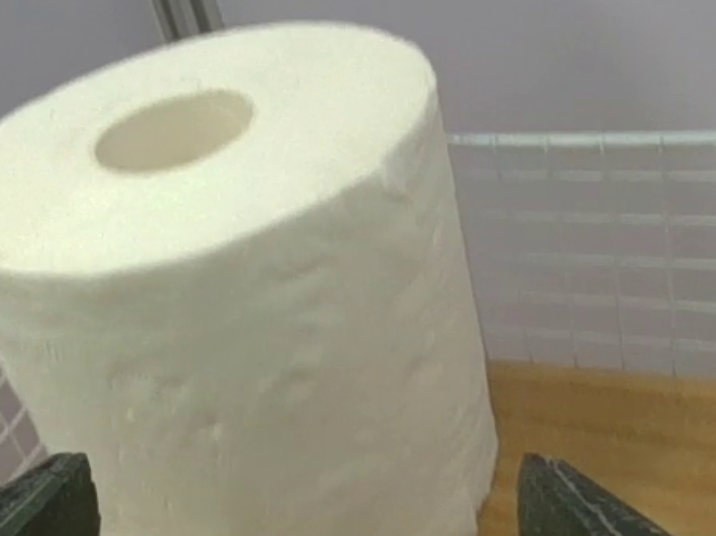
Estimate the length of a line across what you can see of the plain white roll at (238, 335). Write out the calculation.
Actual span ≈ 9.5 cm
Edge pixels: (43, 437), (458, 222)
Span in pixels = sqrt((458 - 43)^2 + (437 - 222)^2) = 467 px
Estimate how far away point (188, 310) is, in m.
0.18
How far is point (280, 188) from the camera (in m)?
0.18
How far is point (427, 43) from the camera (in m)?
0.58
